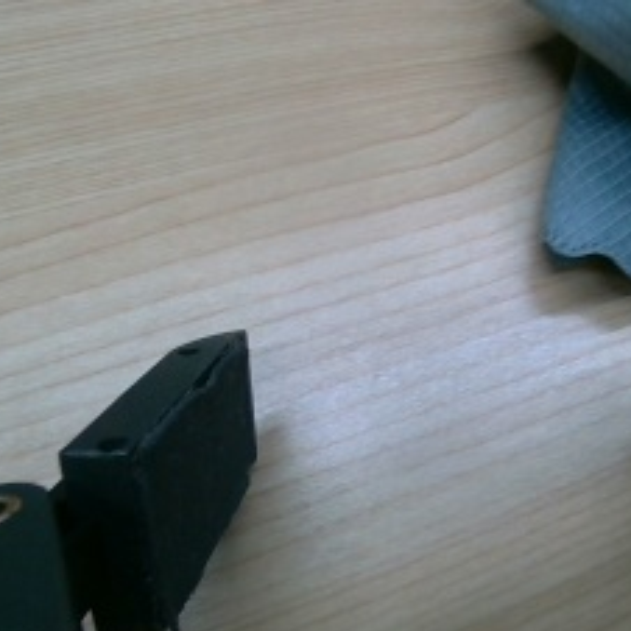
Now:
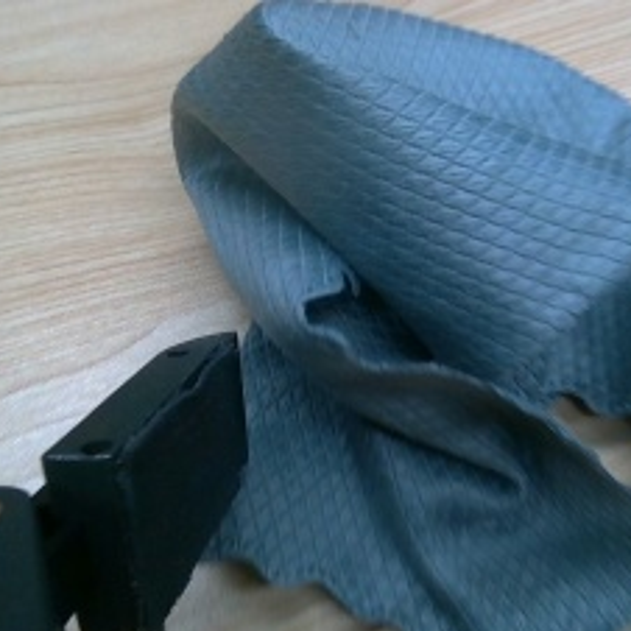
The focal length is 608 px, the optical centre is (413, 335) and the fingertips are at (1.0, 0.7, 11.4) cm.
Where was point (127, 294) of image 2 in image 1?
[443, 85]
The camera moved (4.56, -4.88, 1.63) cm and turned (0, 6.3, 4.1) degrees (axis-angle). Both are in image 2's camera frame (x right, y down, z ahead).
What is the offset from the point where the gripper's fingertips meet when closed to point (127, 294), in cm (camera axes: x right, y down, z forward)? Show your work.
Match in image 1: (443, 85)
Lens distortion: small
Corrected for the turn = (443, 85) rotated by (0, -6.3, -4.1) degrees = (358, 85)
Shift in x = 358 - 127 = 231 px
Pixels from centre = 358 - 413 = -55 px
Depth = (focal length × move right - pixels from centre × move ahead) / shift = (608 × 4.56 - (-55) × 1.63) / 231 = (2772.48 - (-89.65)) / 231 = 2862.13 / 231 = 12.4 cm
Right of the camera = (x - centre x) × depth / focal length = (127 - 413) × 12.4 / 608 = -5.8 cm
Down from the camera = (y - centre y) × depth / focal length = (294 - 335) × 12.4 / 608 = -0.8 cm
Offset = (right, down, depth) - fingertips = (-5.8, -0.8, 12.4) - (1.0, 0.7, 11.4) = (-6.8, -1.5, 1.0) cm
Would the fingertips close on that exact spot? no
